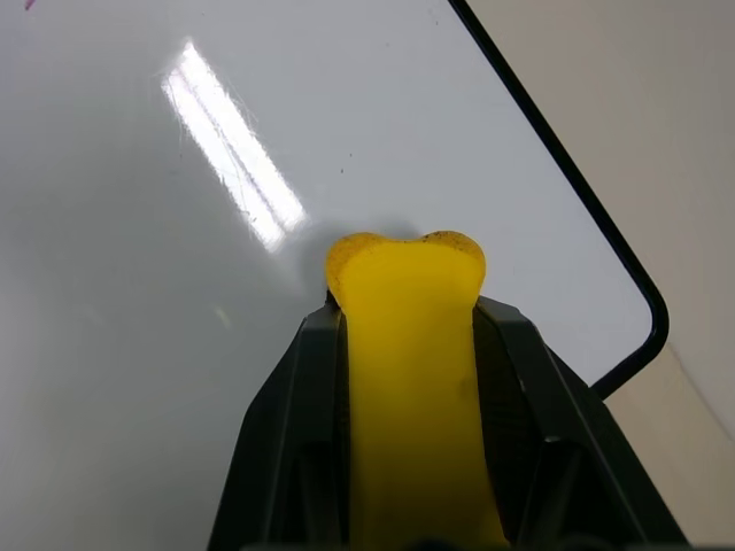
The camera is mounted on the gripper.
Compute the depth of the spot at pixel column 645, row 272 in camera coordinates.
Approx. 0.120 metres.
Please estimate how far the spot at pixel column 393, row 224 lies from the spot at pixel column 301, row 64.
Approx. 0.046 metres.
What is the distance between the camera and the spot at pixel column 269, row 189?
Approx. 0.108 metres.
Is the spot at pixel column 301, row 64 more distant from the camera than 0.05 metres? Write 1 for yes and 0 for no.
1
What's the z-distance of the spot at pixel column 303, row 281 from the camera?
Approx. 0.107 metres.
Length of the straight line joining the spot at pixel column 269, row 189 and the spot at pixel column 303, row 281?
Approx. 0.024 metres.
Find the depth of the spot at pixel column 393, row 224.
Approx. 0.113 metres.
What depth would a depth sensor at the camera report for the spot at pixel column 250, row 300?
Approx. 0.104 metres.
